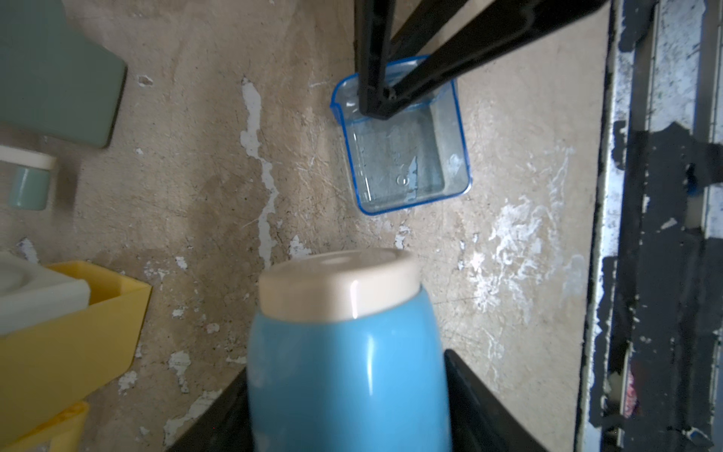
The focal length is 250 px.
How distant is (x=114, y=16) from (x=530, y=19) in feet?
0.701

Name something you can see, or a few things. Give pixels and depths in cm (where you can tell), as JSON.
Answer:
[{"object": "yellow sharpener", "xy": [70, 313], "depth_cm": 10.6}, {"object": "pencil sharpener", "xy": [340, 337]}]

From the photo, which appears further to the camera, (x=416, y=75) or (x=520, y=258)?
(x=520, y=258)

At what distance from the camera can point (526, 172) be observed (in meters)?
0.133

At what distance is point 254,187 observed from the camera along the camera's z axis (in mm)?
143

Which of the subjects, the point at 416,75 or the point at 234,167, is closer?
the point at 416,75

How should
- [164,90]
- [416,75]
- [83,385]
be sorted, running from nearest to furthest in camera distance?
1. [416,75]
2. [83,385]
3. [164,90]

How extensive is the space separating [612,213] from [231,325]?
213mm

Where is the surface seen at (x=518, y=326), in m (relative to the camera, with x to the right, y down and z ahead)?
(0.085, 0.052, 0.135)

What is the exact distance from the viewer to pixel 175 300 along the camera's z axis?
147 mm

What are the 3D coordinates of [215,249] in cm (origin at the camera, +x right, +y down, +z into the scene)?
(-8.2, 1.5, 14.5)

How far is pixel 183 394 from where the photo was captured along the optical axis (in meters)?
0.147

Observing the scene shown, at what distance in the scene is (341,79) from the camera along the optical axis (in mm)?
139

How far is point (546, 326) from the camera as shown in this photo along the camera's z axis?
134 mm

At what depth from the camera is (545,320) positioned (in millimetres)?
134

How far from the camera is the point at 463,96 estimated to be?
0.443 ft

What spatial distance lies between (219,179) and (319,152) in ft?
0.195

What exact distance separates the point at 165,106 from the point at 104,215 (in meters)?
0.071
